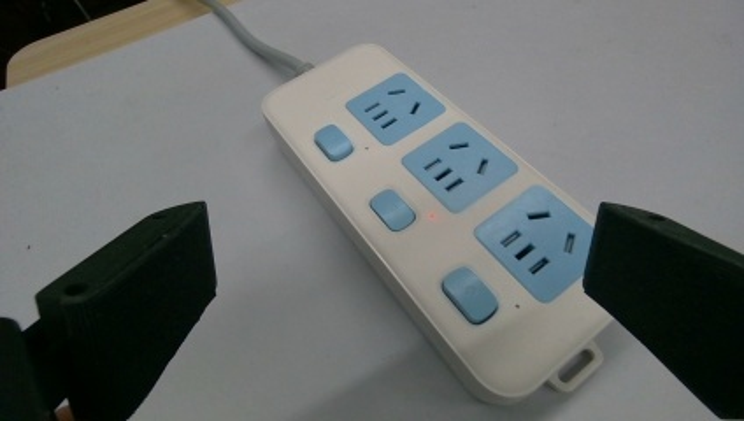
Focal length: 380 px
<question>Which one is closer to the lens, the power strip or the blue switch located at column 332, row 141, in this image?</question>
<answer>The power strip.</answer>
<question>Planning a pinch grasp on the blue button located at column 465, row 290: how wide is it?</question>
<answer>11 mm.</answer>
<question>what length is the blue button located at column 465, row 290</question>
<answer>18 mm.</answer>
